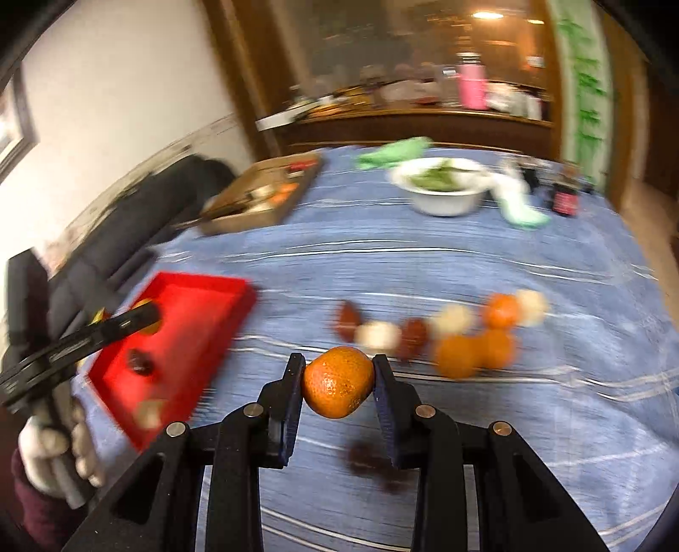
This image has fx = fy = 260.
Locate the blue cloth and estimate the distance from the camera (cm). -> [425, 263], 28.3 cm
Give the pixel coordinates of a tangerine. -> [338, 381]
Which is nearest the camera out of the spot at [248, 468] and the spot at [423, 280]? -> It looks like the spot at [248, 468] is nearer.
